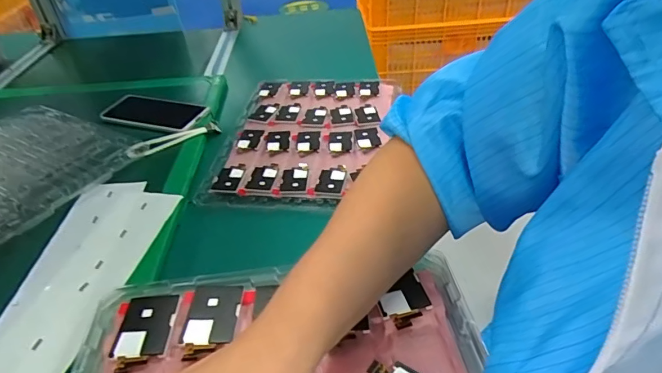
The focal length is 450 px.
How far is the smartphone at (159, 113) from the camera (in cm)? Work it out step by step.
Edges: (99, 115), (207, 108)
Physical size parallel to the image plane ≈ 17.1 cm
Size in the image = √((207 − 99)² + (115 − 108)²) = 108 px
Distance = focal length × physical size / size in the image = 450 × 17.1 / 108 = 71.3 cm
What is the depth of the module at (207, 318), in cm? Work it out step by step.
Edges: (214, 284), (194, 360)
Physical size parallel to the image plane ≈ 5.2 cm
Size in the image = √((214 − 194)² + (360 − 284)²) = 79 px
Distance = focal length × physical size / size in the image = 450 × 5.2 / 79 = 29.6 cm
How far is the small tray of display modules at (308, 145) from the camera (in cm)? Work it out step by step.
Edges: (193, 200), (398, 88)
Physical size parallel to the image plane ≈ 34.6 cm
Size in the image = √((398 − 193)² + (200 − 88)²) = 234 px
Distance = focal length × physical size / size in the image = 450 × 34.6 / 234 = 66.5 cm
